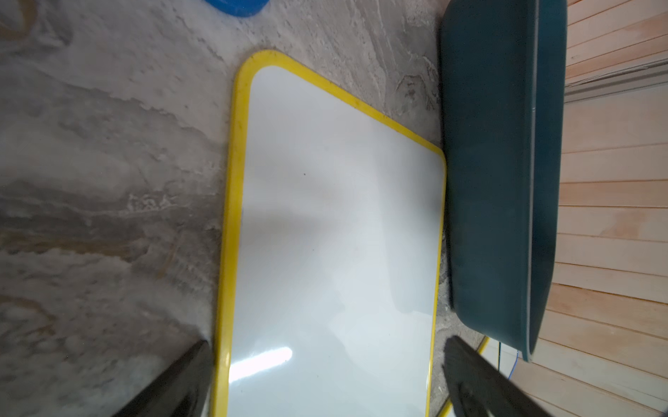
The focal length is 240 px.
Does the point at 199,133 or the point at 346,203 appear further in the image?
the point at 346,203

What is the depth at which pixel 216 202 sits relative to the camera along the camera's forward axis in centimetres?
9.4

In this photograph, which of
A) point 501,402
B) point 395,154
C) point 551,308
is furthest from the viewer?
point 551,308

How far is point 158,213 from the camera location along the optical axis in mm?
81

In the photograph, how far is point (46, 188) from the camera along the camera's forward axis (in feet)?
0.208

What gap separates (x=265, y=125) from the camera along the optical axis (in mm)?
107

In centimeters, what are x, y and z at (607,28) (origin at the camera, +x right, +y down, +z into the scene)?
(50.9, -31.5, 46.4)

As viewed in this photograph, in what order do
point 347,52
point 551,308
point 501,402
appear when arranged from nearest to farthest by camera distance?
point 501,402, point 347,52, point 551,308

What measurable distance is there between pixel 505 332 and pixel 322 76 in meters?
0.242

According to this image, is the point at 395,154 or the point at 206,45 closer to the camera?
the point at 206,45

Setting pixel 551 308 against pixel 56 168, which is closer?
pixel 56 168

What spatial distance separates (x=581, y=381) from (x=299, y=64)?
2.881 feet

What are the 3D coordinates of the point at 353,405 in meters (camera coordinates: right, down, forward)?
(0.013, 0.125, 0.158)

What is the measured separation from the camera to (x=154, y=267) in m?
0.081

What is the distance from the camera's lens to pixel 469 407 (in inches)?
3.16

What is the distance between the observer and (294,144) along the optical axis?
11.8 cm

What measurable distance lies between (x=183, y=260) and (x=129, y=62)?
6.3 centimetres

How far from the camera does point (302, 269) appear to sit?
0.124m

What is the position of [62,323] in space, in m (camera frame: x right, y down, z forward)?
(-0.078, 0.031, 0.066)

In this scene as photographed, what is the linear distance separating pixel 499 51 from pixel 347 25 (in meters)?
0.118

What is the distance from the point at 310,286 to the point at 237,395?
5.4 cm

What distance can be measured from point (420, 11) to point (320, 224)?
19.0 centimetres

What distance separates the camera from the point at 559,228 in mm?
619
